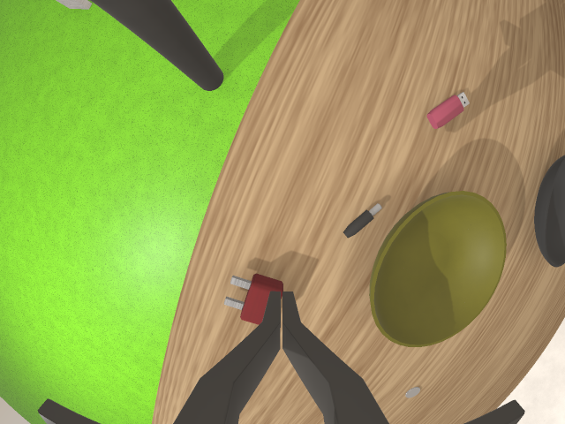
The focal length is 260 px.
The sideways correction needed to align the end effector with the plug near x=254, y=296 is 0.021 m left.
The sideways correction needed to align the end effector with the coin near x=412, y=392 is 0.176 m right.
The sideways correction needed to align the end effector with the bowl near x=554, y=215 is 0.362 m right.
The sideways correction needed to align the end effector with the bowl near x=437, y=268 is 0.150 m right.
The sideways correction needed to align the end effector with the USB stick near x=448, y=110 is 0.142 m right.
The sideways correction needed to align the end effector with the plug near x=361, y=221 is 0.063 m right.
